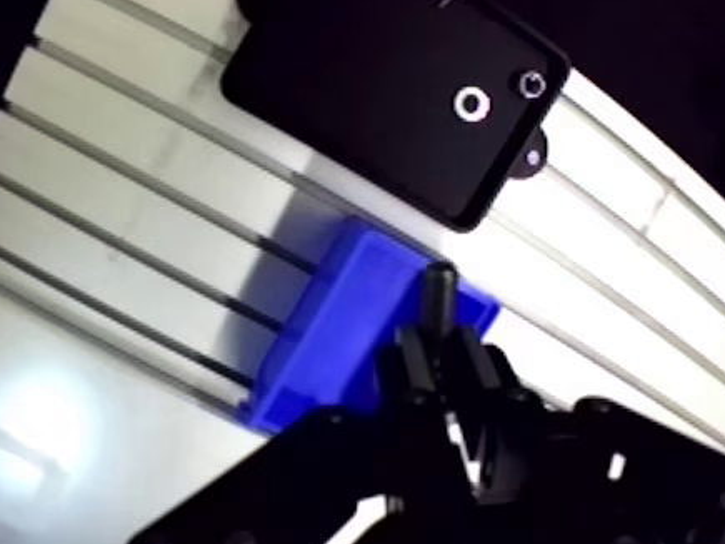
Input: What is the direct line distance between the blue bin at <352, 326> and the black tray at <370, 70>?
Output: 180 millimetres
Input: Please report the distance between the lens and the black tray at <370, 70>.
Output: 410 millimetres
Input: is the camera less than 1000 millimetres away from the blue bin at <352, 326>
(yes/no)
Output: yes
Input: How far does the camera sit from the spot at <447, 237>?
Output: 455 millimetres
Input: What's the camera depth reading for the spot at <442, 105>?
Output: 423 millimetres
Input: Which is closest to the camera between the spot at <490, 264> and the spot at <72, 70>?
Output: the spot at <72, 70>
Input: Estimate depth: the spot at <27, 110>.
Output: 390 millimetres
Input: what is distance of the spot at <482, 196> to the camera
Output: 435 millimetres
